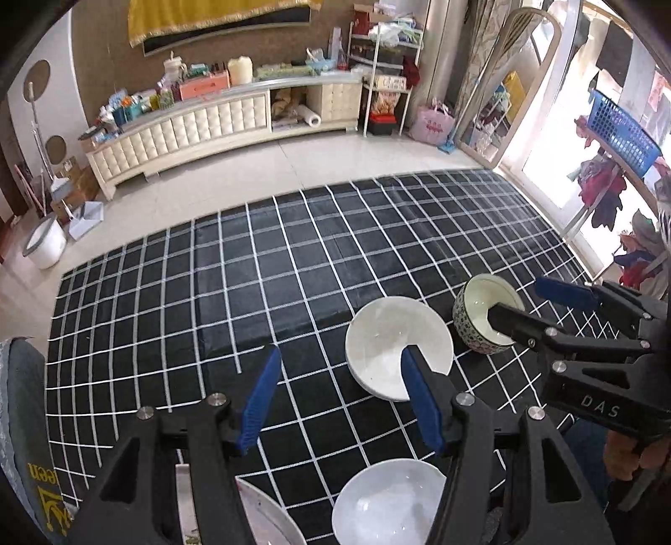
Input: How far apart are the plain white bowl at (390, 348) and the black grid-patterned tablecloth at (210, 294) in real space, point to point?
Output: 24.7 cm
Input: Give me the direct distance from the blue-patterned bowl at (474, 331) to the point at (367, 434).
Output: 16.5 cm
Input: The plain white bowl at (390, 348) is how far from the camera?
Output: 28.5 cm
